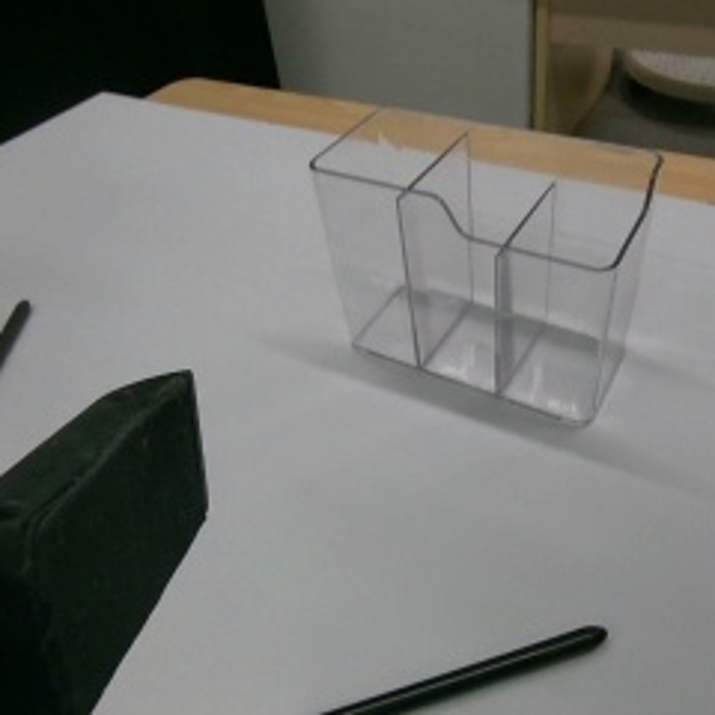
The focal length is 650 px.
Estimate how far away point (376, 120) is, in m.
0.29
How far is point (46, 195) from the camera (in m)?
0.47
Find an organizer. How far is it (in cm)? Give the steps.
Location: (484, 218)
Edges: (445, 375), (492, 130)
Size in the image = sqrt((492 - 445)**2 + (375 - 130)**2) = 249 px
Physical size ~ 11.1 cm
Distance = focal length * physical size / size in the image = 650 * 11.1 / 249 = 29.0 cm
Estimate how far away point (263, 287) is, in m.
0.37
